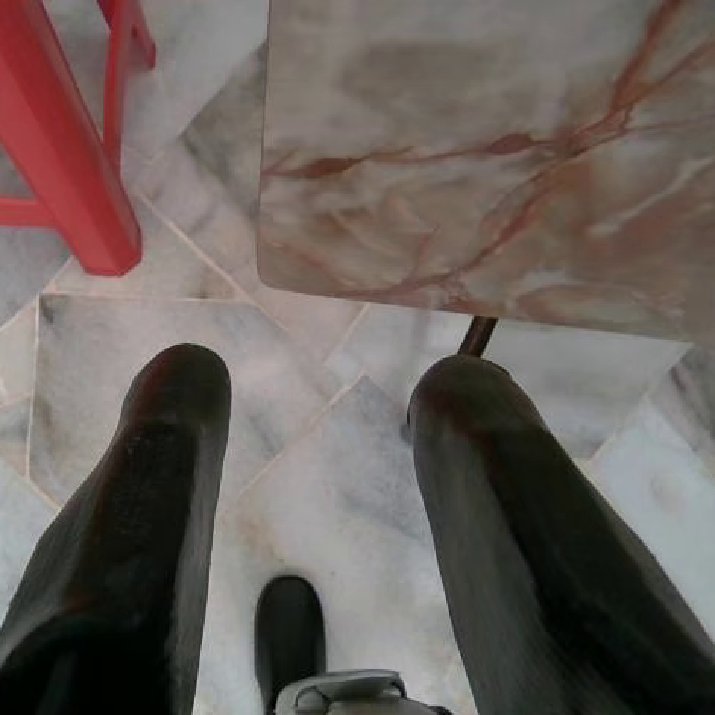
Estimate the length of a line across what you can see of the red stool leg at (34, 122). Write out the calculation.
Actual size ≈ 7.6 cm
Edges: (4, 143), (79, 92)
Size in pixels = √((79 − 4)² + (143 − 92)²) = 91 px
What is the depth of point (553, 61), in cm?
23.7
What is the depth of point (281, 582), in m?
0.631
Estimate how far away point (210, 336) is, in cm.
70.9
